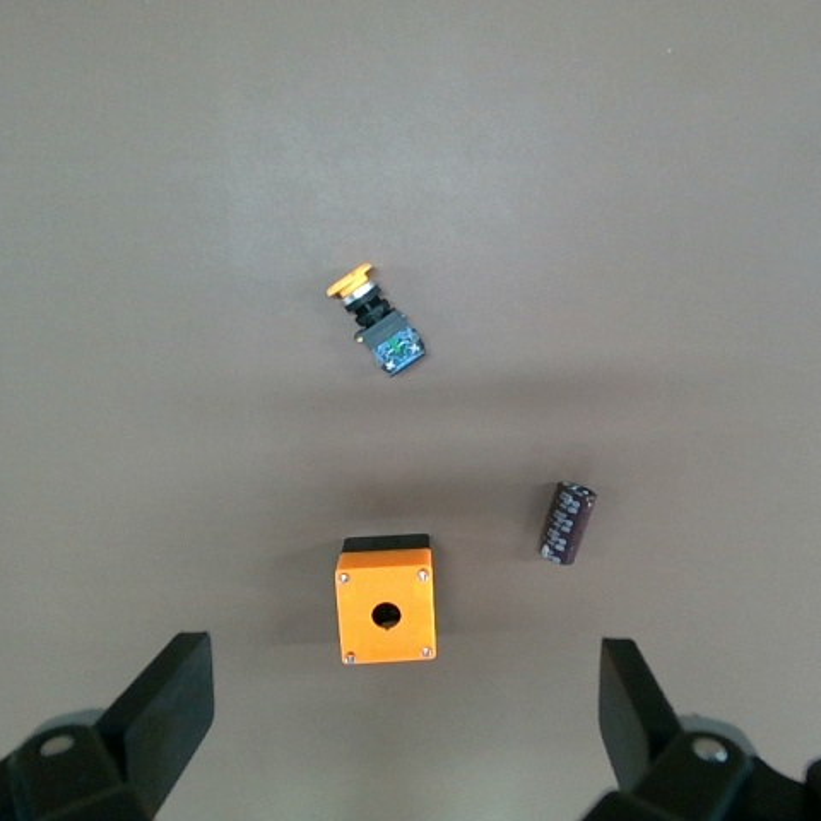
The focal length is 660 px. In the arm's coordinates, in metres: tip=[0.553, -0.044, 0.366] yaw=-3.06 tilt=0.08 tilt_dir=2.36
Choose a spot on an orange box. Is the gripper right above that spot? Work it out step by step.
Orange box: pixel (383, 604)
Going straight down, the gripper lands at: (414, 408)
Gap right in the picture ~ -0.027 m
Gap up in the picture ~ -0.147 m
Picture right, in the arm's axes = (cos(yaw), sin(yaw)) = (cos(-3.06), sin(-3.06)) = (-0.997, -0.082)
Picture up, in the arm's axes = (-sin(yaw), cos(yaw)) = (0.082, -0.997)
Move = gap right * picture right + gap up * picture up = -0.027 * (-0.997, -0.082) + (-0.147) * (0.082, -0.997) = (0.015, 0.149) m
Goal = tip + move = (0.553, -0.044) + (0.015, 0.149) = (0.568, 0.105) m
Distance to move = sqrt(0.015**2 + 0.149**2) = 0.150 m
Lined up (within 0.02 m)? 0.150 >= 0.02, so no
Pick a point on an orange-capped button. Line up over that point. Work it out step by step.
Orange-capped button: pixel (377, 324)
Going straight down, the gripper lands at: (414, 408)
Gap right in the picture ~ -0.026 m
Gap up in the picture ~ 0.068 m
Picture right, in the arm's axes = (cos(yaw), sin(yaw)) = (cos(-3.06), sin(-3.06)) = (-0.997, -0.082)
Picture up, in the arm's axes = (-sin(yaw), cos(yaw)) = (0.082, -0.997)
Move = gap right * picture right + gap up * picture up = -0.026 * (-0.997, -0.082) + 0.068 * (0.082, -0.997) = (0.031, -0.066) m
Goal = tip + move = (0.553, -0.044) + (0.031, -0.066) = (0.584, -0.110) m
Distance to move = sqrt(0.031**2 + (-0.066)**2) = 0.073 m
Lined up already (within 0.02 m)? 0.073 >= 0.02, so no
